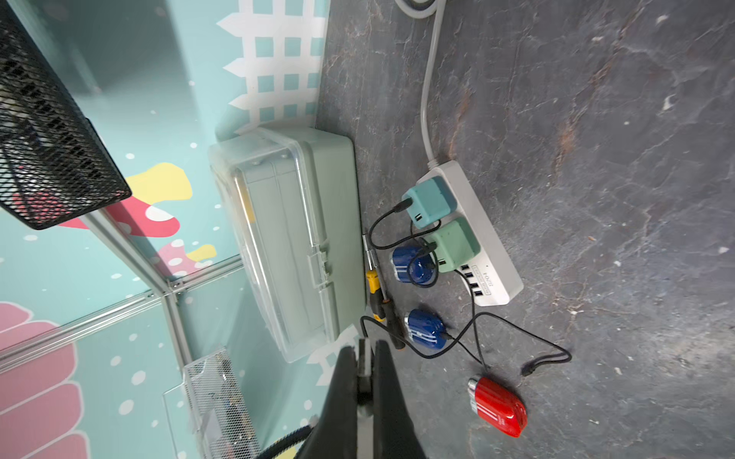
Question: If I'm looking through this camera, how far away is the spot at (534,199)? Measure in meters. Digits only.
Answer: 0.248

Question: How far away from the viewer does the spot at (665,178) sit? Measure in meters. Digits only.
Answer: 0.176

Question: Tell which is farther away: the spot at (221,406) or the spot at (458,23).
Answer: spot at (221,406)

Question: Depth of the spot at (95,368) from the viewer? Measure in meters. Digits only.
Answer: 0.633

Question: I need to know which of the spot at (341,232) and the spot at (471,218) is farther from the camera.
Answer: spot at (341,232)

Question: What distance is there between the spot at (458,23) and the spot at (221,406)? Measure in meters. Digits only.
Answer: 0.725

